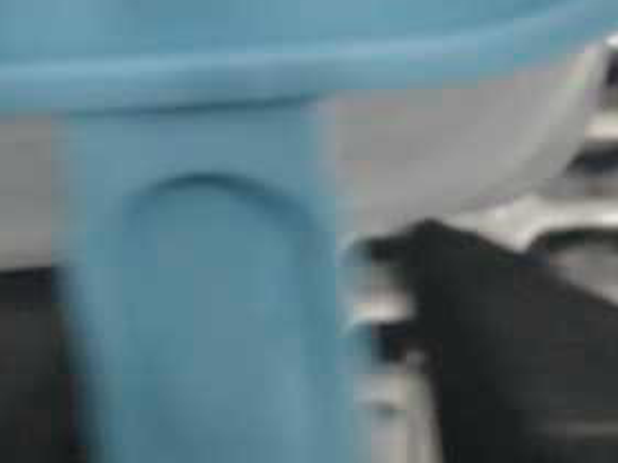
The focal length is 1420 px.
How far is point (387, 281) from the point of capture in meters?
0.22

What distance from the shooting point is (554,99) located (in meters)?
0.13

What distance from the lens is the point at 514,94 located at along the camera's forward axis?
4.95 inches

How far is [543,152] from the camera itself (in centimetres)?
12.8

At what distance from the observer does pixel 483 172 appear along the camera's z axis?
133mm

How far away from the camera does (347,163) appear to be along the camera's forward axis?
0.448ft

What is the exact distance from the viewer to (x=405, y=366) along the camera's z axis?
21.9 centimetres
